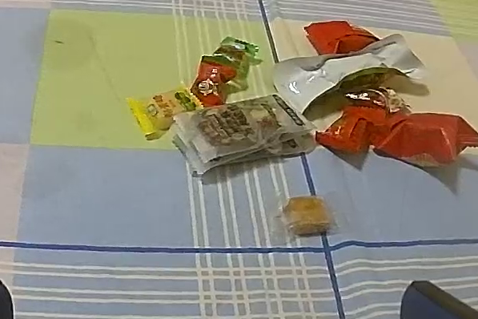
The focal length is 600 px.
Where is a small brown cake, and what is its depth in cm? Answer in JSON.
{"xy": [308, 215], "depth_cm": 34.8}
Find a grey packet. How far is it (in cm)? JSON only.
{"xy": [244, 132], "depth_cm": 37.1}
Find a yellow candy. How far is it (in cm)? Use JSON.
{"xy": [158, 111], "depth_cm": 38.8}
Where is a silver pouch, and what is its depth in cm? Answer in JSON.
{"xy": [344, 70], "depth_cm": 42.1}
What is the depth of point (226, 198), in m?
0.36
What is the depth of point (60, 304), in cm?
29.6
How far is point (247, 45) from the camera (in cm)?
44.9
